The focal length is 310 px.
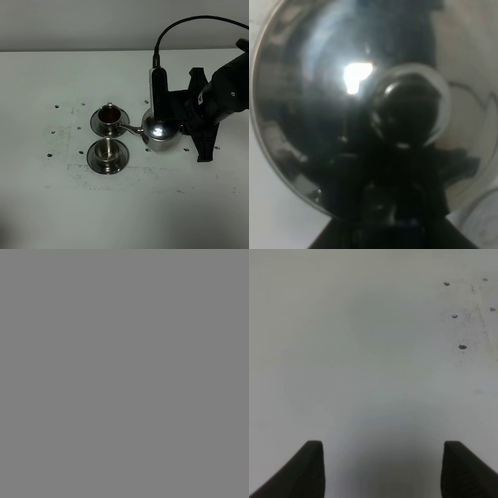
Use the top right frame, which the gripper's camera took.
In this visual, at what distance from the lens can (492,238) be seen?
0.981 ft

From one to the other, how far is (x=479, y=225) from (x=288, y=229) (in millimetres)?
171

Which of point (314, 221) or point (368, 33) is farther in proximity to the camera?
point (314, 221)

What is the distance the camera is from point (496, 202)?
0.294m

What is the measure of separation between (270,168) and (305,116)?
2.77 inches

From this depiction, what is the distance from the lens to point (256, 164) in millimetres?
211

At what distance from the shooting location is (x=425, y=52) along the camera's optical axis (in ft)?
0.575

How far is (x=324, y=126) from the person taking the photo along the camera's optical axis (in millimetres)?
164

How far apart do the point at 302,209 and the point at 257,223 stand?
0.032m

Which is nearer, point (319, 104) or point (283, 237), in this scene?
point (319, 104)

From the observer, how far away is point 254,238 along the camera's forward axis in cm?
22.0

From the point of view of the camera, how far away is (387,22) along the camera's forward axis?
0.171 meters

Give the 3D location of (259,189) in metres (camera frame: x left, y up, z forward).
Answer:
(0.078, -0.044, 0.215)

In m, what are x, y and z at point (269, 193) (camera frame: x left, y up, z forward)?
(0.072, -0.048, 0.218)

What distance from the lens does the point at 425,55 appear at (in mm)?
175

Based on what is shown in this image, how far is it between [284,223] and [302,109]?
4.10 inches

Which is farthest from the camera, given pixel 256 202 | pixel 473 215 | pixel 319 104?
pixel 473 215

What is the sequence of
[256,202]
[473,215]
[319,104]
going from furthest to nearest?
[473,215]
[256,202]
[319,104]

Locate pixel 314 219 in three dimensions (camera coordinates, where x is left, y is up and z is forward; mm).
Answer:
(44, -71, 234)

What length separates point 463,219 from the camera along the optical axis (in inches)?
11.10

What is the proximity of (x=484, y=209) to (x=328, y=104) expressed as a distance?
0.646ft
